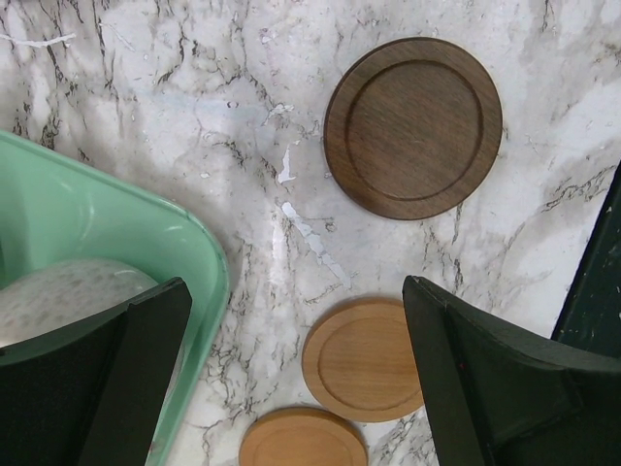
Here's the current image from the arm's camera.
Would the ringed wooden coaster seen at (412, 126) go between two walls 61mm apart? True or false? false
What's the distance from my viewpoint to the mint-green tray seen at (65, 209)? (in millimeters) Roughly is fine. About 212mm from the camera.
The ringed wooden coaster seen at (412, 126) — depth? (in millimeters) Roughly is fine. Close to 191mm.
